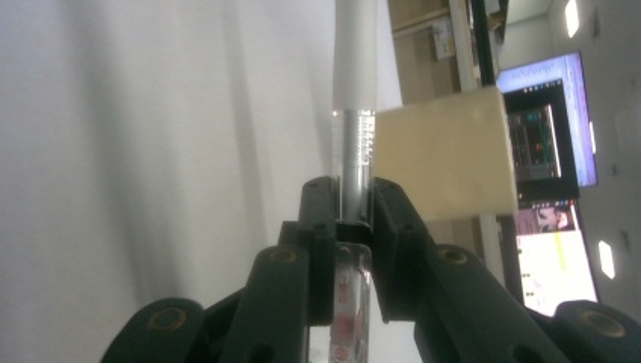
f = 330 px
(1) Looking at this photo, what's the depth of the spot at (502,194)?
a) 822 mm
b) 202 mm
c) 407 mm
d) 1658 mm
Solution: b
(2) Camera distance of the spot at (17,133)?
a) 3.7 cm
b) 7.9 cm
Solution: b
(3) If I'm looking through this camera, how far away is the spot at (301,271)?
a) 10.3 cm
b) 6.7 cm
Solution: b
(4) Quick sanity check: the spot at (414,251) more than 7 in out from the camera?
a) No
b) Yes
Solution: a
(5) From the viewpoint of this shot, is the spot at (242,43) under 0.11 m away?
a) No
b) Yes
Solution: a
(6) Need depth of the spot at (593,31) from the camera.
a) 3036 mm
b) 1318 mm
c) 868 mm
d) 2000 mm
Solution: a
